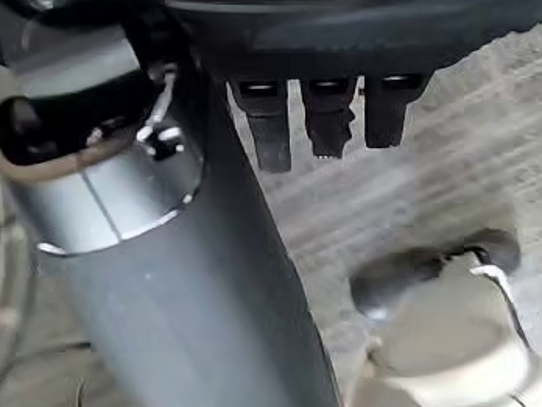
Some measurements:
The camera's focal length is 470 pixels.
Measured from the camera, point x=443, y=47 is 6.7 centimeters away.
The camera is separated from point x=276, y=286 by 8.1 centimeters.
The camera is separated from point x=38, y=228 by 6.3 centimeters.
